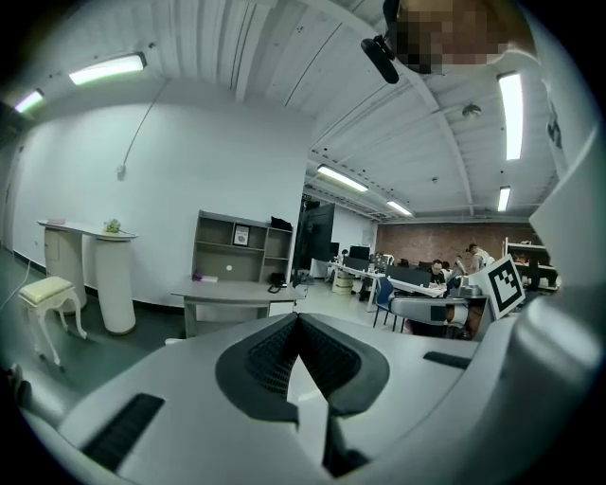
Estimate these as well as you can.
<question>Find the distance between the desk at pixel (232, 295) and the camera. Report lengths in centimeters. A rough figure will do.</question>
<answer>96 cm.</answer>
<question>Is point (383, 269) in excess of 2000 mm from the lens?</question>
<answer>Yes.</answer>
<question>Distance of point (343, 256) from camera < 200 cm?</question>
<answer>No.</answer>
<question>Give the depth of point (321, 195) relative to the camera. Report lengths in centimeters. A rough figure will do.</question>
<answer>432 cm.</answer>
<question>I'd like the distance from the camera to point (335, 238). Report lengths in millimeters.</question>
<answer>4553 mm.</answer>
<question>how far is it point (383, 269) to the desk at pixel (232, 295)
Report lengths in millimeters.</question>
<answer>2919 mm.</answer>
